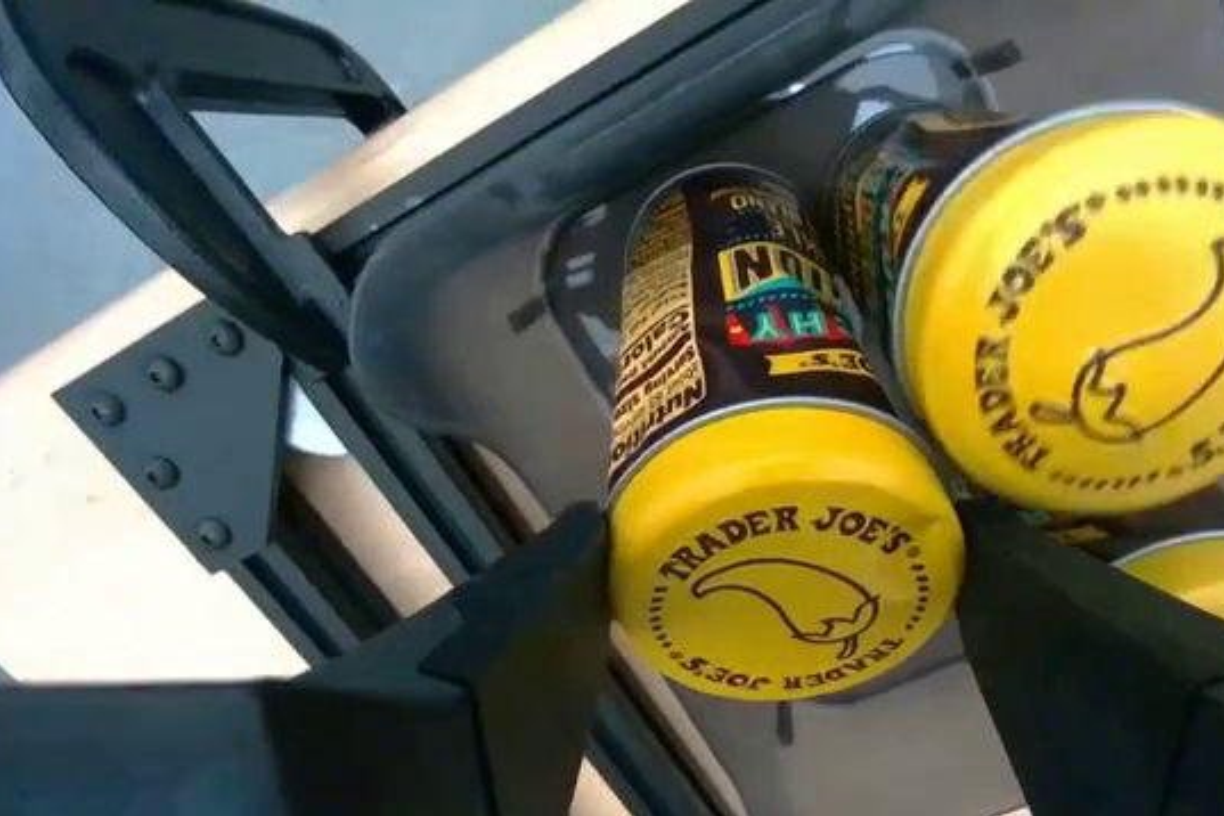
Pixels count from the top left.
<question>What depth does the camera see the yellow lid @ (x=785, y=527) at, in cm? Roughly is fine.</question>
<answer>About 9 centimetres from the camera.</answer>
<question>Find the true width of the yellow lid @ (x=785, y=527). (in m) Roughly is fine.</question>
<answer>That'd be about 0.04 metres.</answer>
